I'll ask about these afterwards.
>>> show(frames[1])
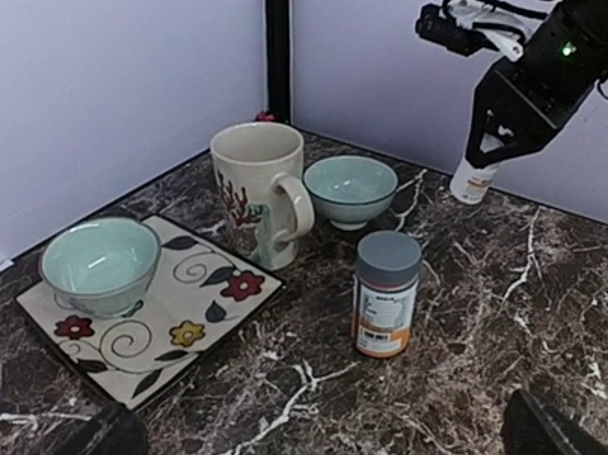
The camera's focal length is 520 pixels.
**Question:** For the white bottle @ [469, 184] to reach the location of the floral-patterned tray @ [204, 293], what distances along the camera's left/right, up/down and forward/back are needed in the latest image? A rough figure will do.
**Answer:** 0.24 meters to the left, 0.11 meters down, 0.08 meters forward

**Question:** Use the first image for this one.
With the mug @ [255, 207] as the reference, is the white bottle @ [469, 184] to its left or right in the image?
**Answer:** right

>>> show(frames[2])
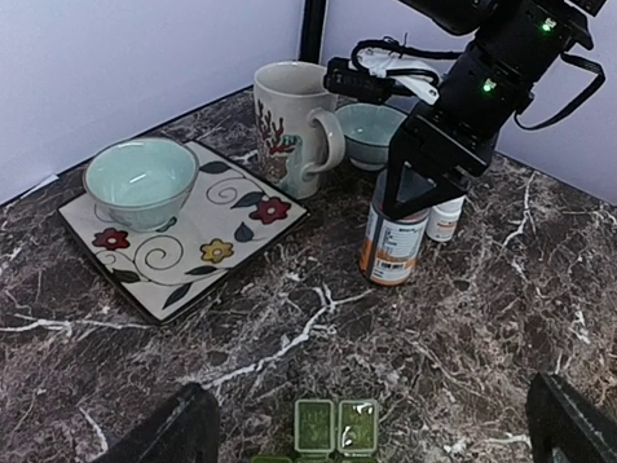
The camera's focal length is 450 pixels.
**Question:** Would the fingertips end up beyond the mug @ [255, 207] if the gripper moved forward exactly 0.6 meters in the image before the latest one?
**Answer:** yep

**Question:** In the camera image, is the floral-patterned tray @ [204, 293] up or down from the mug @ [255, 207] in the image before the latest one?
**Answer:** down

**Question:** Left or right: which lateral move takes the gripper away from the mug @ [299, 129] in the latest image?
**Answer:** right

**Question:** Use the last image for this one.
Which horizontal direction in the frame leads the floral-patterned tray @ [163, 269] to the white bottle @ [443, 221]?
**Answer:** right

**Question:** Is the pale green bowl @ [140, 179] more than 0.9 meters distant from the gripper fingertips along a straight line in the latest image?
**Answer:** nope

